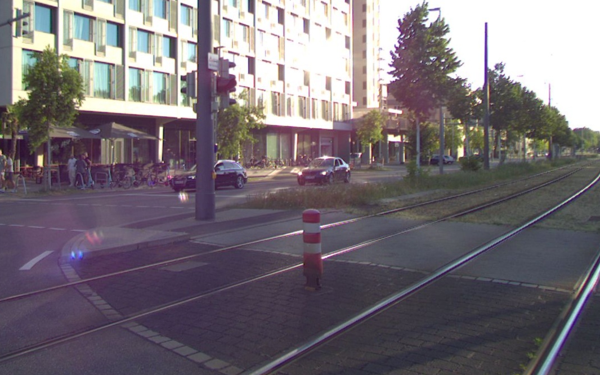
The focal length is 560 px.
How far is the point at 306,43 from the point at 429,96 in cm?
3872

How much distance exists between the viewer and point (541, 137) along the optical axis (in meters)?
61.9

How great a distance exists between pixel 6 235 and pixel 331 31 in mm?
61202

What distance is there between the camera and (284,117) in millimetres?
57499

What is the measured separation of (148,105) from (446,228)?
3157cm

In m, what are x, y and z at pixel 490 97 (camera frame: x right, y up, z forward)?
(13.40, 6.40, 42.83)

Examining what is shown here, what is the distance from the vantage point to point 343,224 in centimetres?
1177

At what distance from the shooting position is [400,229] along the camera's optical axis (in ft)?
37.4

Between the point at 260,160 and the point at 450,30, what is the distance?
105ft

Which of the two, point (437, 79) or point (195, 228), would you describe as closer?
point (195, 228)

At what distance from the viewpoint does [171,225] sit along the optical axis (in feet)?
36.1

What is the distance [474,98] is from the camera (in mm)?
34814

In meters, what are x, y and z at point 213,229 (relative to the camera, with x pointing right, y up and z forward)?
(-1.58, -0.75, 10.25)

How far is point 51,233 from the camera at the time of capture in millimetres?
10207

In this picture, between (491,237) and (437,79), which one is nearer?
(491,237)

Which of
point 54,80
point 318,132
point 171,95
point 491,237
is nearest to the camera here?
point 491,237

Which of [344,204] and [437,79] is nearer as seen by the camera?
[344,204]

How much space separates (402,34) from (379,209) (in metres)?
13.3

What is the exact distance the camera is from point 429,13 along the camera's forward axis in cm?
2572

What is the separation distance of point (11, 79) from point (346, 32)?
49.6 m

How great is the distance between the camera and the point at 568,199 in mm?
19866

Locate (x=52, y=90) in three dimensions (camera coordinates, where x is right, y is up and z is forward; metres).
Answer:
(-11.29, 4.25, 24.04)

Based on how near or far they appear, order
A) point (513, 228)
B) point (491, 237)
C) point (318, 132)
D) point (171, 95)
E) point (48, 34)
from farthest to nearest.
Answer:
point (318, 132), point (171, 95), point (48, 34), point (513, 228), point (491, 237)
